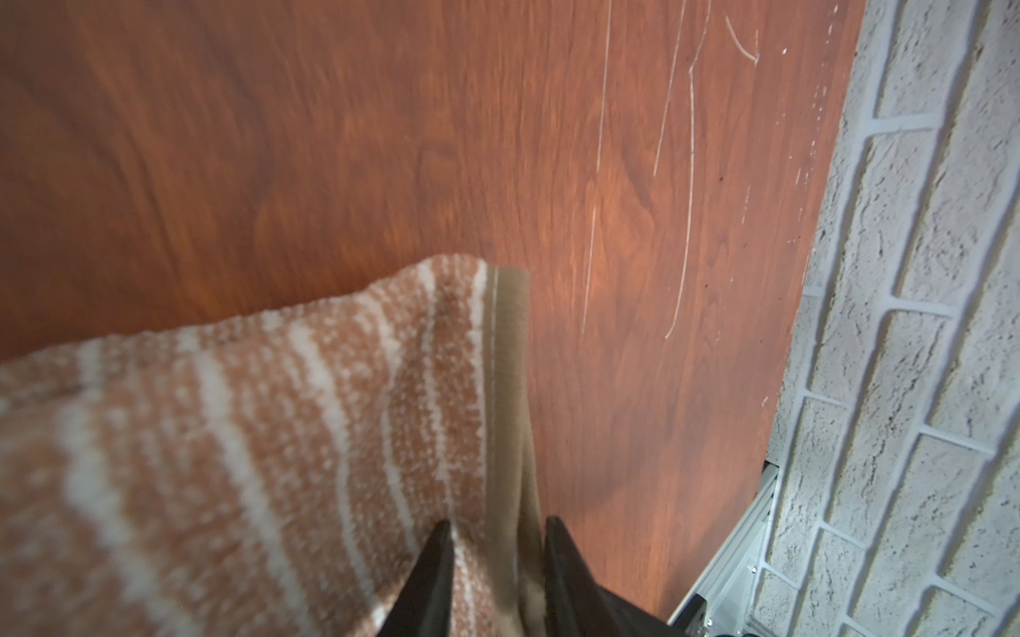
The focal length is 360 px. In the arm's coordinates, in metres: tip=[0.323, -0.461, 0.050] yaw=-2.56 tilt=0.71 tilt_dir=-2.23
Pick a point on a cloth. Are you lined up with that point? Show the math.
Cloth: at (235, 467)
Where the gripper would land if it went straight down: (496, 520)
Gap right in the image ≈ -0.052 m
Gap up in the image ≈ 0.032 m
Image right, in the arm's axes = (cos(yaw), sin(yaw)) = (cos(-2.56), sin(-2.56)) = (-0.836, -0.549)
Image up, in the arm's axes = (-sin(yaw), cos(yaw)) = (0.549, -0.836)
Move = gap right * image right + gap up * image up = -0.052 * (-0.836, -0.549) + 0.032 * (0.549, -0.836) = (0.061, 0.002) m
Target = tip + move = (0.323, -0.461) + (0.061, 0.002) = (0.384, -0.459) m
Length of the move = sqrt(0.061^2 + 0.002^2) = 0.061 m
Lined up (within 0.02 m)? 0.061 >= 0.02, so no
